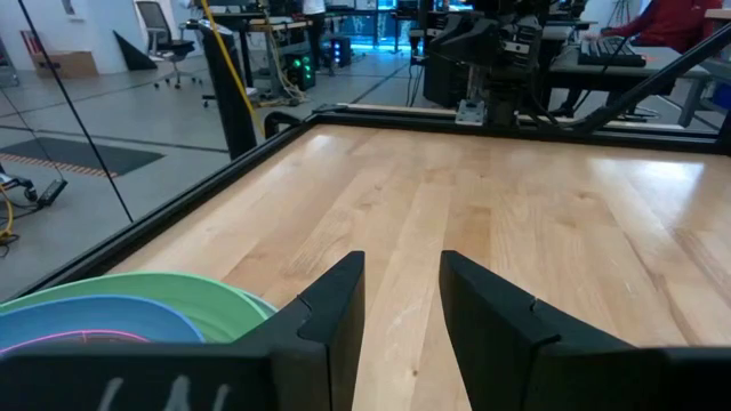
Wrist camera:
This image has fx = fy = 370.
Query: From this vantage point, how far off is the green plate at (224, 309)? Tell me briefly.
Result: Depth: 25.3 centimeters.
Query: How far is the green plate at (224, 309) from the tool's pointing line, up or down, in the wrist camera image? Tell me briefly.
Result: 9.6 centimeters down in the wrist view.
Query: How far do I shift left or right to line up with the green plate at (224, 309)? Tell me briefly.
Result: My estimate is 11.0 centimeters to the left.
